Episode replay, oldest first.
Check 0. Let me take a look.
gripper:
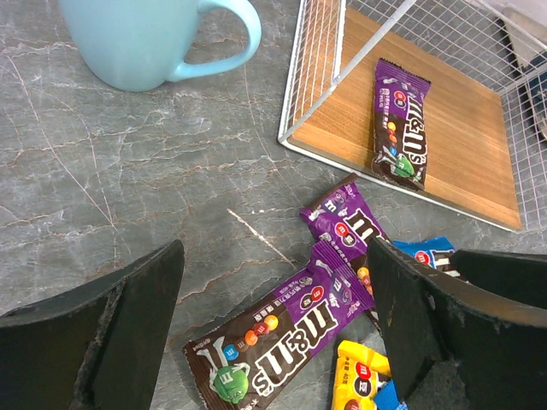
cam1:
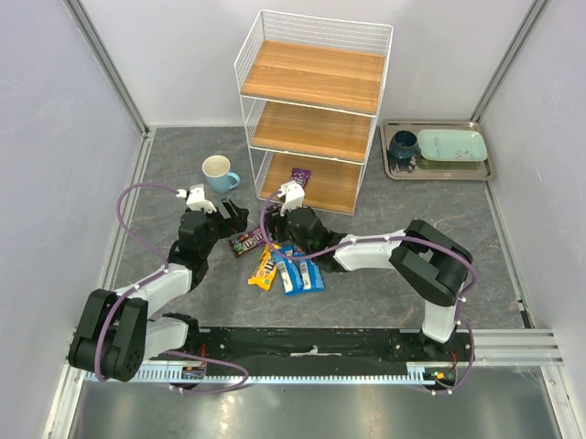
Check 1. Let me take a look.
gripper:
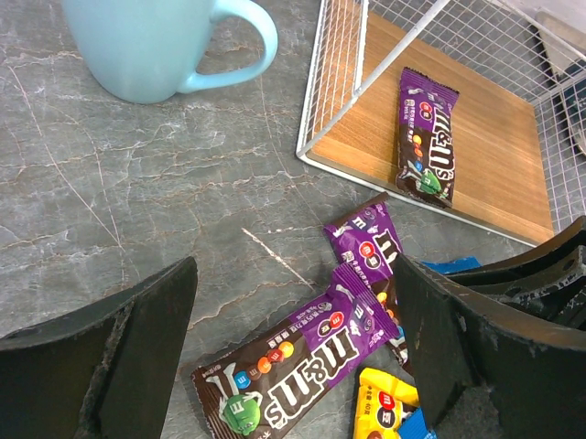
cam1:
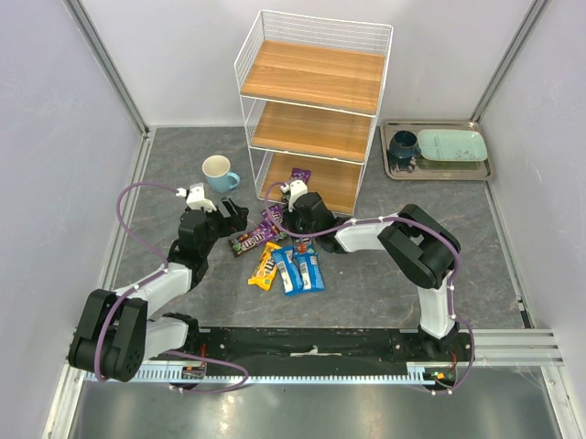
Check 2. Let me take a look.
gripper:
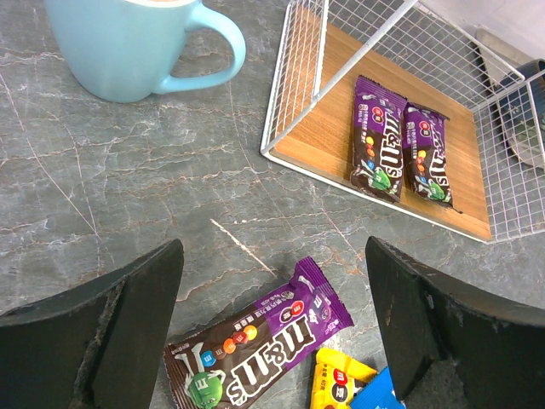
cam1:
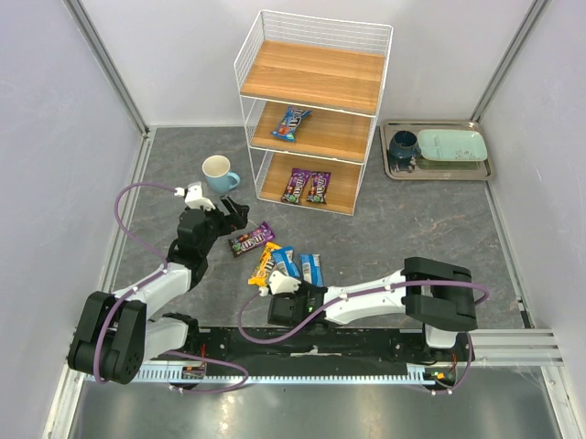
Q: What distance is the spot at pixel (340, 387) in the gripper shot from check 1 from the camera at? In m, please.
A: 0.240 m
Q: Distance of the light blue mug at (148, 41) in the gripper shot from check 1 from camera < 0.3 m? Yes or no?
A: Yes
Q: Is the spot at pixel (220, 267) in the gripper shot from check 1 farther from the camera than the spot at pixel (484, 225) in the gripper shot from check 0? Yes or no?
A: No
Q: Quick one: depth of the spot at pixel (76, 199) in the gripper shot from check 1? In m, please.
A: 0.207 m
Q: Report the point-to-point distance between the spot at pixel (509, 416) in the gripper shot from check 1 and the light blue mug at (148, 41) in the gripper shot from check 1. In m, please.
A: 0.206 m
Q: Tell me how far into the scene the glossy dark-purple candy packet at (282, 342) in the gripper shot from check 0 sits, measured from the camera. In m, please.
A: 0.212 m
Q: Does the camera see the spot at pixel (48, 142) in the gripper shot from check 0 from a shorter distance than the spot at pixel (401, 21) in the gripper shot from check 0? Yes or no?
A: Yes
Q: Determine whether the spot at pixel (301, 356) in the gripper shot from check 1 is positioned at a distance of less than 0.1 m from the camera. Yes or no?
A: No
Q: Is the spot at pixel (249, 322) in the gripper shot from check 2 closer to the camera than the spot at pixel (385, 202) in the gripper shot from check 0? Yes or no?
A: Yes
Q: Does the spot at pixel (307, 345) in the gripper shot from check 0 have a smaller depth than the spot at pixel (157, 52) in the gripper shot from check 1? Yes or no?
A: No
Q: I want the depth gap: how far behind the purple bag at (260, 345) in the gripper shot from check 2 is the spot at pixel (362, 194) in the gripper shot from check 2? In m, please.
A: 0.109 m
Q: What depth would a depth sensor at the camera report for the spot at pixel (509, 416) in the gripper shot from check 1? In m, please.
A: 0.070 m
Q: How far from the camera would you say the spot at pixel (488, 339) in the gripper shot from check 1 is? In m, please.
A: 0.075 m
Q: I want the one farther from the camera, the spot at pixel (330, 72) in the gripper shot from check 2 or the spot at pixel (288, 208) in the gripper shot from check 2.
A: The spot at pixel (330, 72) in the gripper shot from check 2
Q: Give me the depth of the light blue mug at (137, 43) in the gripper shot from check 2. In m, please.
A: 0.182 m
